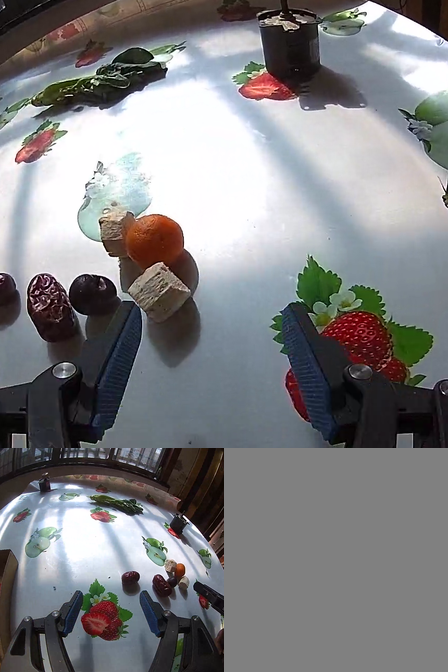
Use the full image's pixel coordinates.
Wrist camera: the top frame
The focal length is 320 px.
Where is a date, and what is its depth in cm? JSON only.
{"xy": [52, 307], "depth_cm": 15.7}
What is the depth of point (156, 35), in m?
0.460
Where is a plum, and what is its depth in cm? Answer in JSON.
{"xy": [92, 293], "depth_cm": 16.1}
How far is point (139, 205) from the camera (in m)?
0.217
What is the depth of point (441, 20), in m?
0.754
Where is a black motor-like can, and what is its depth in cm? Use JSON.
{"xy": [289, 42], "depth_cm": 25.0}
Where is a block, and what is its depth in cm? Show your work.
Location: (159, 292)
Endpoints: (142, 275), (176, 311)
Span in pixels = sqrt((176 - 142)**2 + (311 - 275)**2) = 50 px
True span ~ 2.5 cm
Distance from the camera = focal length * true span / span in pixels = 320 * 2.5 / 50 = 16.0 cm
